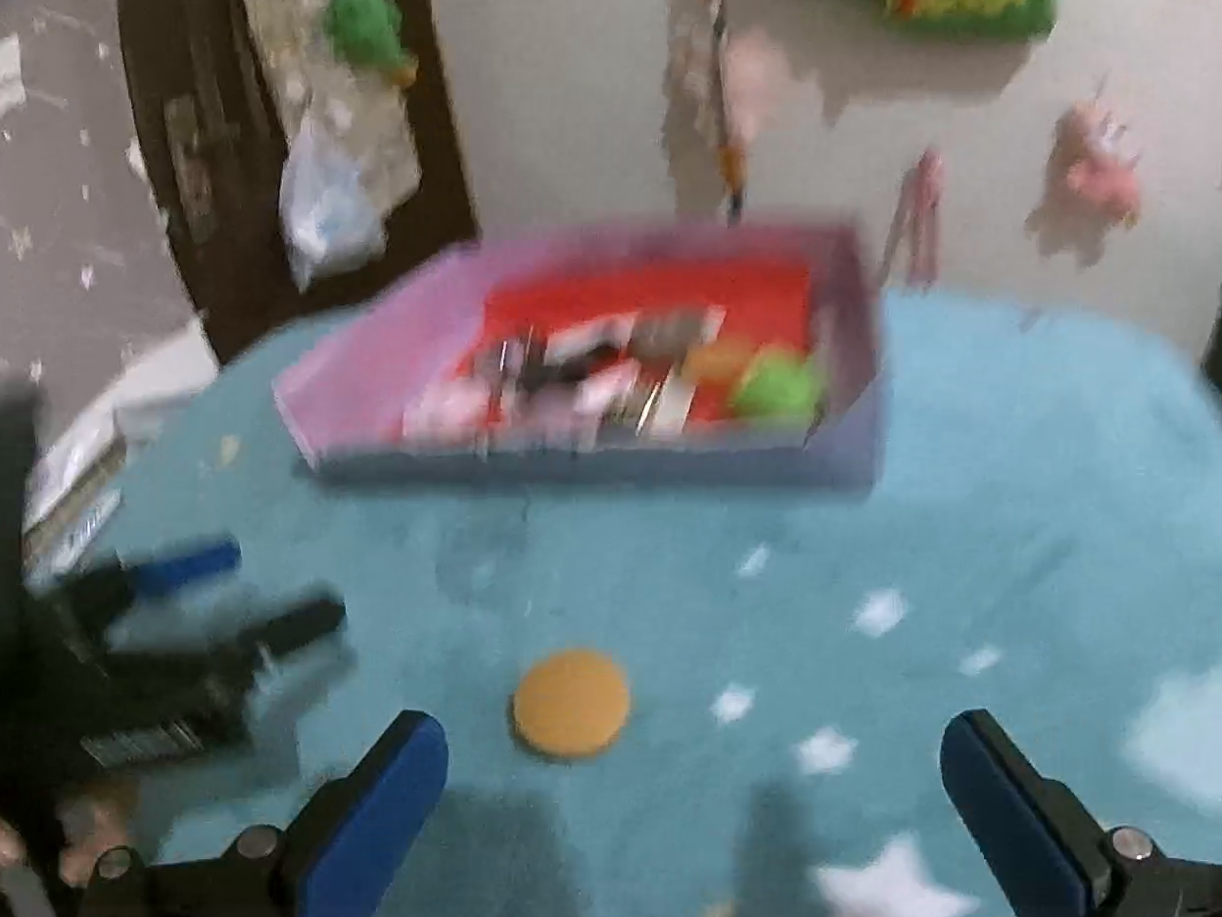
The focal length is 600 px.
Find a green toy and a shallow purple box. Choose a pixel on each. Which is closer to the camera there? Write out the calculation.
Green toy: at (779, 387), depth ≈ 26.9 cm
Shallow purple box: at (345, 396), depth ≈ 32.6 cm
Depths: 26.9 < 32.6
Closer to the camera: green toy
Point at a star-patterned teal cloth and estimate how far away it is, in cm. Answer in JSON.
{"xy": [1073, 551], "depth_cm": 21.9}
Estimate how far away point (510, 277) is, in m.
0.428
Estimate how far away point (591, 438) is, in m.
0.247
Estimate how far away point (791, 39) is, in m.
0.847
